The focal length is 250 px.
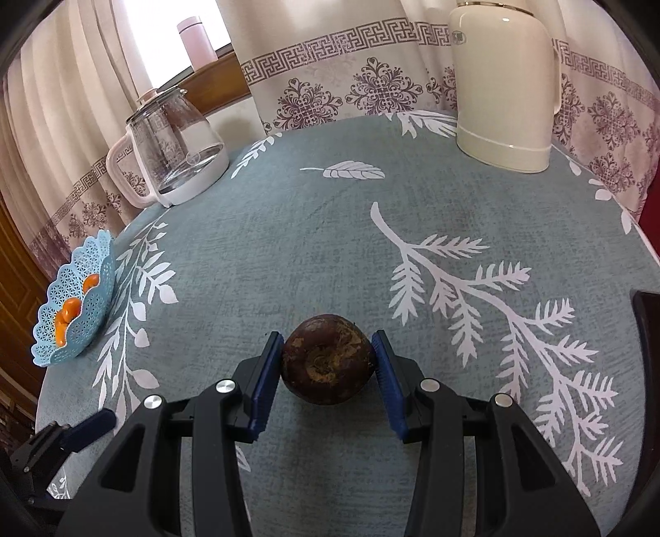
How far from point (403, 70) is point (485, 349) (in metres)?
0.45

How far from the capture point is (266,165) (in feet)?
1.10

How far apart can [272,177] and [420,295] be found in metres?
0.24

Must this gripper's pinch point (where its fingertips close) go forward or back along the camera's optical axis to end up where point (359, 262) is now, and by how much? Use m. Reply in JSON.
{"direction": "forward", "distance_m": 0.039}

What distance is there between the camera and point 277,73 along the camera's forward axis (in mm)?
363

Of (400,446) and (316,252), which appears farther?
(316,252)

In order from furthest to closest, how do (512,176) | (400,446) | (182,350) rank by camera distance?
(512,176), (182,350), (400,446)

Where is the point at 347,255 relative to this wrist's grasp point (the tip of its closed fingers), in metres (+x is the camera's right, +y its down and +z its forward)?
(0.013, -0.048, 0.046)

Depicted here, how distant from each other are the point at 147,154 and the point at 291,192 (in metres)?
0.28

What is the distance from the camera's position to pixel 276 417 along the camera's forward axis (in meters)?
0.12

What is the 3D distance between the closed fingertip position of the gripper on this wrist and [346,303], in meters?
0.03

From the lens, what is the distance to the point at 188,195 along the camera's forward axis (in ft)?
1.19

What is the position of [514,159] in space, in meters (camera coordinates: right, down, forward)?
(0.193, -0.116, 0.192)

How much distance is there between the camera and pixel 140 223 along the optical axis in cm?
36.9

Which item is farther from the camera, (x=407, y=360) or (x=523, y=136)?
(x=523, y=136)

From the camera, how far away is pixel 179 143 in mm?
337

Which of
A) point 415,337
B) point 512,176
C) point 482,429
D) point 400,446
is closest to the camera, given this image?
point 482,429

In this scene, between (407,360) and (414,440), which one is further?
(407,360)

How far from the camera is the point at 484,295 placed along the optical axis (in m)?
0.13

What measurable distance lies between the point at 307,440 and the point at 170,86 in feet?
2.83

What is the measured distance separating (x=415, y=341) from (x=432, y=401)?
56 millimetres

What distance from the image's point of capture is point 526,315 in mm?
109

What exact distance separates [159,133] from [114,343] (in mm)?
322

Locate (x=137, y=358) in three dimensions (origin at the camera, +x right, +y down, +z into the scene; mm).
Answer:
(-165, 75, 166)

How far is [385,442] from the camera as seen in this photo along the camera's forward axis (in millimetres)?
94

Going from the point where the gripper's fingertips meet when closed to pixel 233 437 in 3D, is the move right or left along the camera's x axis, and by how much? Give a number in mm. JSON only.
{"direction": "left", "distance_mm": 30}

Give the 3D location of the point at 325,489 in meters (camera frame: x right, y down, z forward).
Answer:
(-0.001, 0.098, 0.084)
